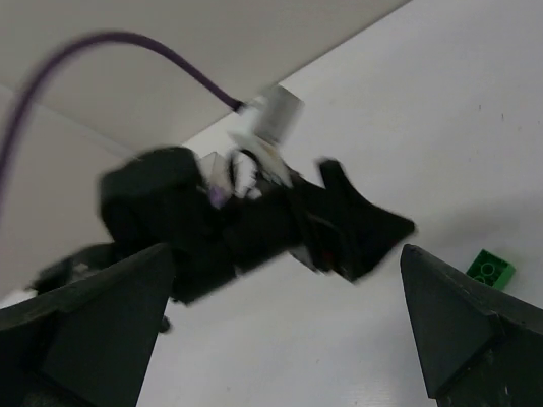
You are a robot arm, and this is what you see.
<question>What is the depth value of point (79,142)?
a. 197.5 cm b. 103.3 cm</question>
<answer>b</answer>
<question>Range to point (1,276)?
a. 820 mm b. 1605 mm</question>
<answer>a</answer>
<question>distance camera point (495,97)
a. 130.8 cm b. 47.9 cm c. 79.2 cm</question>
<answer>b</answer>
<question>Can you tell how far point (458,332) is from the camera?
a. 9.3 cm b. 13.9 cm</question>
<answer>a</answer>
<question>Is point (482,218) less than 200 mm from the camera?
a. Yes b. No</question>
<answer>b</answer>
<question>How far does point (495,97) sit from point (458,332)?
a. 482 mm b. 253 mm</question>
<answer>a</answer>
